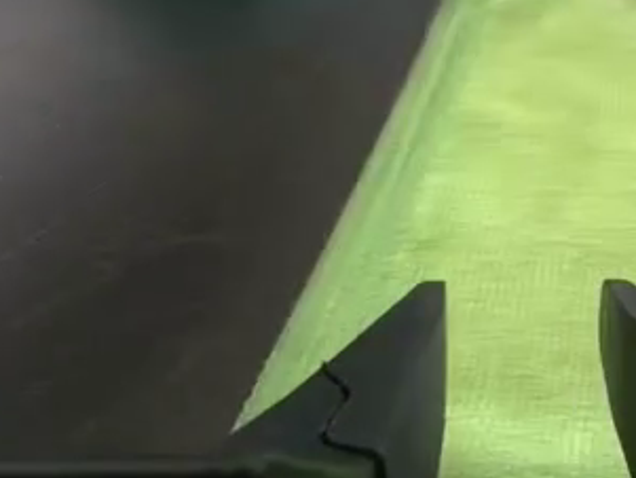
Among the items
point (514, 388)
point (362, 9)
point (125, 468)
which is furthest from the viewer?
point (362, 9)

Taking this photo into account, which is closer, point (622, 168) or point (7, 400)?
point (7, 400)

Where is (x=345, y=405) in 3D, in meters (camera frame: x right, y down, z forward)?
(0.003, 0.016, 0.068)

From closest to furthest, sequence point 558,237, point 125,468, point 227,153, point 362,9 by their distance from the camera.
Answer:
point 125,468 → point 558,237 → point 227,153 → point 362,9

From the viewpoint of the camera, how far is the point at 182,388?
0.159 m

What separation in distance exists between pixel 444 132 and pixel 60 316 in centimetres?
11.5

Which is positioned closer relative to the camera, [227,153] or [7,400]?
[7,400]

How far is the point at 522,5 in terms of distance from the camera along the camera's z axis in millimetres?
253

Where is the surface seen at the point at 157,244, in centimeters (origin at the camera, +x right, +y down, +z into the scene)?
(-3.9, 0.1, 18.7)

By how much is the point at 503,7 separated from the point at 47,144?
0.542ft

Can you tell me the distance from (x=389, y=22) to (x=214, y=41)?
0.063 metres

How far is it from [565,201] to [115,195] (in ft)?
0.408

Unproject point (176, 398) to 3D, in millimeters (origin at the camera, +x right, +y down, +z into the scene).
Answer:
(-29, 34, 158)

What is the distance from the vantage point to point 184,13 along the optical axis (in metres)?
0.262

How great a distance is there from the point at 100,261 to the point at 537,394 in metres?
0.112

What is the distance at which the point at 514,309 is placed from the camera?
16.4 cm

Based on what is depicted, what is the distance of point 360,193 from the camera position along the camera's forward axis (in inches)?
7.64

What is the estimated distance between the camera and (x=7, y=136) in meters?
0.221

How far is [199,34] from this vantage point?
0.830 ft

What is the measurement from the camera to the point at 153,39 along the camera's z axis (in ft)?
0.827

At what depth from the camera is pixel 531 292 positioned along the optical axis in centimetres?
16.7

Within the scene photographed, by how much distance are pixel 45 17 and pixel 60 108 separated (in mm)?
56

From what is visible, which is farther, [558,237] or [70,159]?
[70,159]
